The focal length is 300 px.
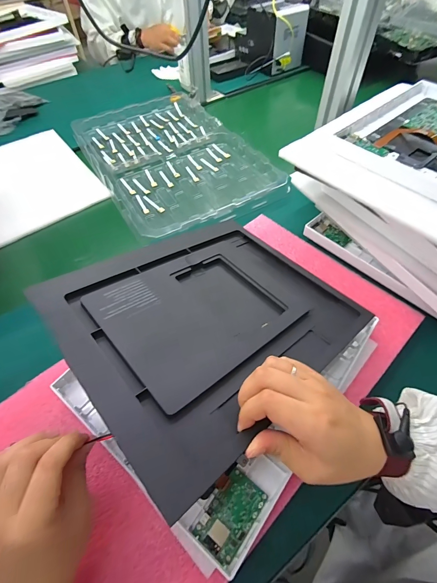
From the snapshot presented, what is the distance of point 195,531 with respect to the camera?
0.875 feet

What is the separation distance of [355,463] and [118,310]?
9.46 inches

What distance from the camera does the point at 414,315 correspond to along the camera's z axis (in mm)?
401

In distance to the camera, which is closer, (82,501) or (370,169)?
(82,501)

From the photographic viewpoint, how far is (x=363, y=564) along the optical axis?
16.66 inches

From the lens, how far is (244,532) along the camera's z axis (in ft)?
0.87

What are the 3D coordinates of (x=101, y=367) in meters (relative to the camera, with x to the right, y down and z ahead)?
(-0.097, 0.063, 0.249)

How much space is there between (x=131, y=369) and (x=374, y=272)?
1.211 feet

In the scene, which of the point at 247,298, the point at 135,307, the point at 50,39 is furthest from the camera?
the point at 50,39

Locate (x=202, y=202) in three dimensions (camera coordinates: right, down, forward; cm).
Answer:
(-3.1, -17.3, 57.8)

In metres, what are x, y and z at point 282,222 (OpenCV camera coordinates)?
(0.115, -0.125, 0.539)

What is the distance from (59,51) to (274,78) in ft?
2.25

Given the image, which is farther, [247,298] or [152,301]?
[247,298]

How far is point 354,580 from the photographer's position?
16.34 inches

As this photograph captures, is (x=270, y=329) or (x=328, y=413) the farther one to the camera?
(x=270, y=329)

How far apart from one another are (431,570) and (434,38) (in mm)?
1191

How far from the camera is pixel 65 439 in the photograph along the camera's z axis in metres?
0.24

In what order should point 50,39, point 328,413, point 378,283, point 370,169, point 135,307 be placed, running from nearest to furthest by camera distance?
point 328,413 → point 135,307 → point 370,169 → point 378,283 → point 50,39

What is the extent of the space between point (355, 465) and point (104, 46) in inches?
56.14

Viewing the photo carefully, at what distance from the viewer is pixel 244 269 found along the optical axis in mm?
383

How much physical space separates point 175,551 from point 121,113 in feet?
2.90

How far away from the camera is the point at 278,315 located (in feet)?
1.10

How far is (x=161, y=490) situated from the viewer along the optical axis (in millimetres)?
197
